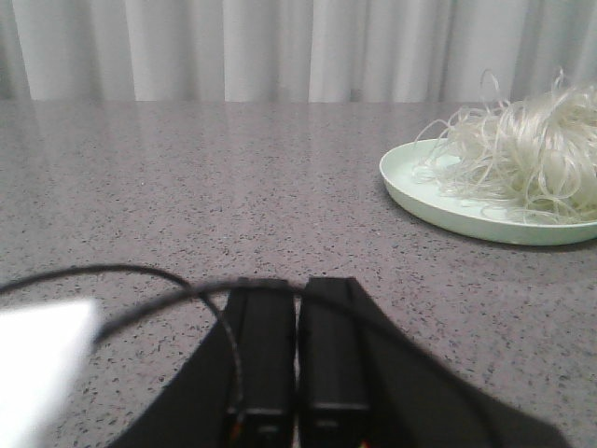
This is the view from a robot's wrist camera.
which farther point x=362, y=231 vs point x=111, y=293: Point x=362, y=231
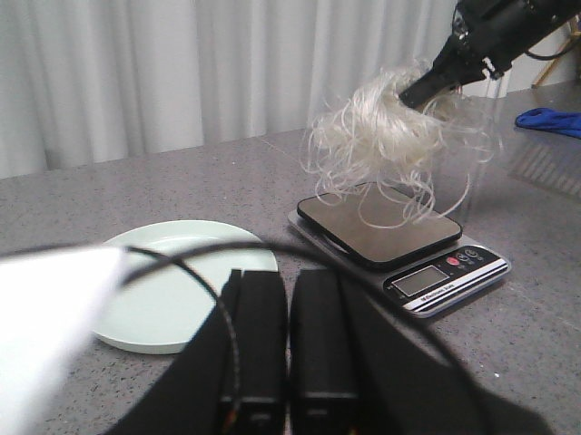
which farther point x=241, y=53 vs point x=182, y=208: Point x=241, y=53
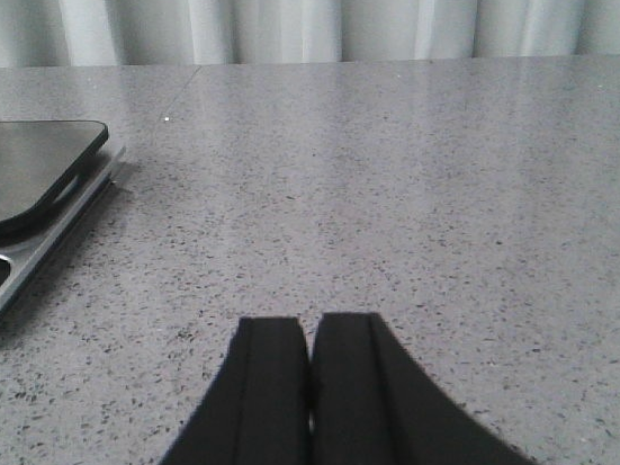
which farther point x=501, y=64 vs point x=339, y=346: Point x=501, y=64
